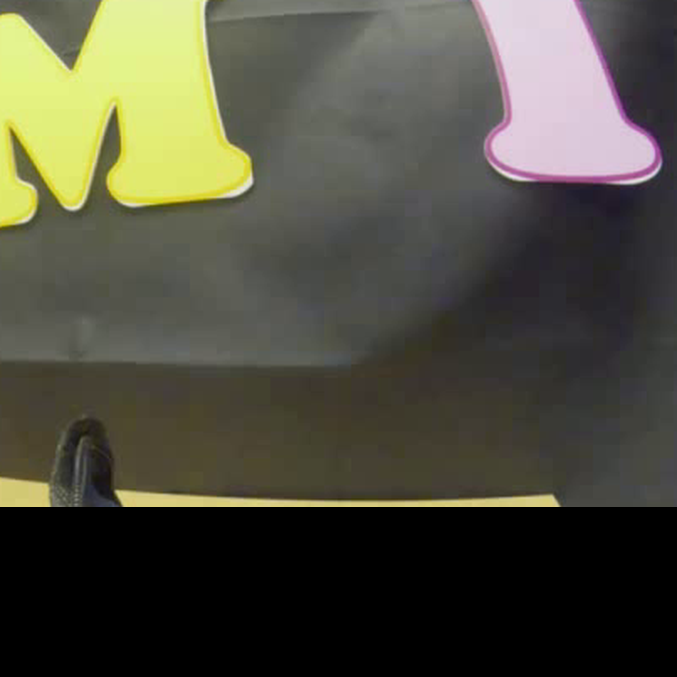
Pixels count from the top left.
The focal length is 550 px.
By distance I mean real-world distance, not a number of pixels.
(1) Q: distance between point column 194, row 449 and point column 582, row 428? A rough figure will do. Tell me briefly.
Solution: Looks like 41 centimetres.
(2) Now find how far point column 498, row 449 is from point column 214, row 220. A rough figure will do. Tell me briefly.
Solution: My estimate is 38 centimetres.
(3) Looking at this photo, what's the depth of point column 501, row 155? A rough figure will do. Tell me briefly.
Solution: It's about 45 centimetres away.
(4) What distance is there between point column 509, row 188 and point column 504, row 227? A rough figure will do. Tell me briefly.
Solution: Somewhere around 4 centimetres.
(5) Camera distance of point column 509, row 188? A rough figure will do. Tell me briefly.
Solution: About 46 centimetres.
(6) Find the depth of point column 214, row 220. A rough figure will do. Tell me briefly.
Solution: Approximately 49 centimetres.
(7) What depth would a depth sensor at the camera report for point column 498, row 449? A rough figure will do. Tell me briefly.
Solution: I'd estimate 51 centimetres.
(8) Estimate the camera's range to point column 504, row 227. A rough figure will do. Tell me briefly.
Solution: Its depth is about 46 centimetres.
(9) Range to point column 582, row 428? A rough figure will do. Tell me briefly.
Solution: Estimated at 49 centimetres.
